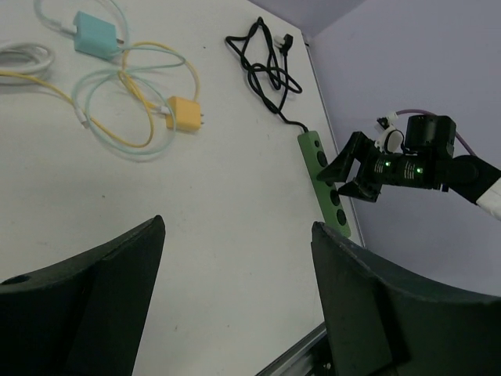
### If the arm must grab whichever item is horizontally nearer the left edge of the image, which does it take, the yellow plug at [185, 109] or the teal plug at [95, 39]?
the teal plug

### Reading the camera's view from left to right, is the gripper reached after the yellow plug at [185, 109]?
yes

